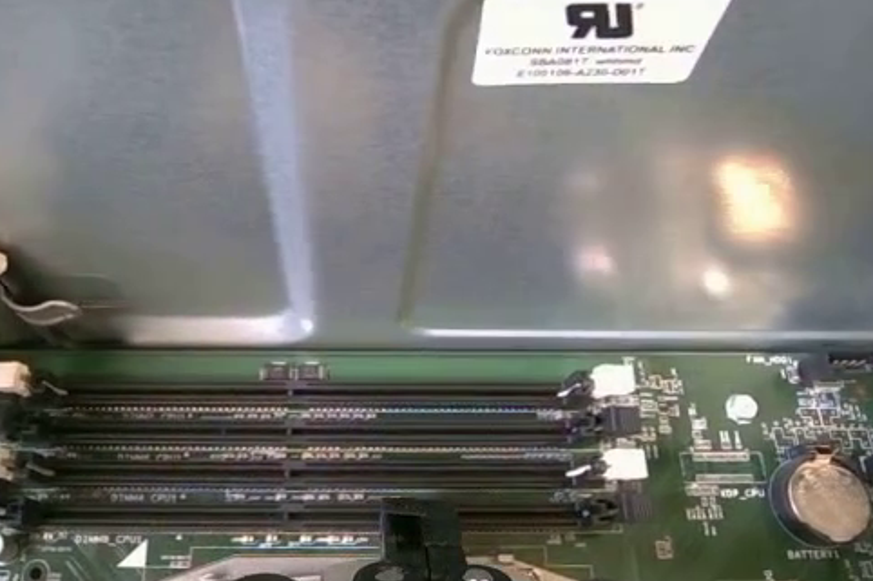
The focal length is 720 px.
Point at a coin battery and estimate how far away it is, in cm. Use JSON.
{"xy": [825, 495], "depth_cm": 17.3}
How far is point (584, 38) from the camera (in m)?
0.092
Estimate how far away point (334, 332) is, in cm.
18.3
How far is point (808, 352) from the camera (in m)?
0.193
